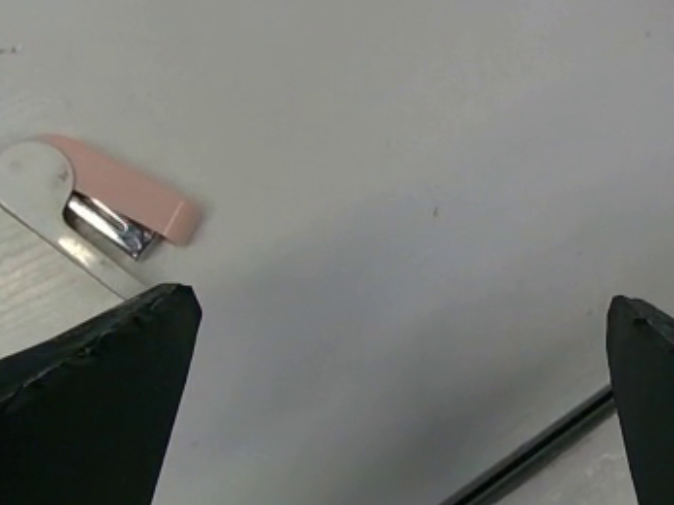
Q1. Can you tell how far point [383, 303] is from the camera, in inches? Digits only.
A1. 12.6

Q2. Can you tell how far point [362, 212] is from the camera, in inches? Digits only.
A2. 12.6

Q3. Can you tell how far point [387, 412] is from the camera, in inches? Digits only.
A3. 12.6

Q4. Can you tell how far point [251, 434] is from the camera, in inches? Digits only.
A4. 12.1

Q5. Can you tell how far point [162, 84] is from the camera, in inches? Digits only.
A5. 11.9

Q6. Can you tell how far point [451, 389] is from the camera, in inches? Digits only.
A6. 12.8

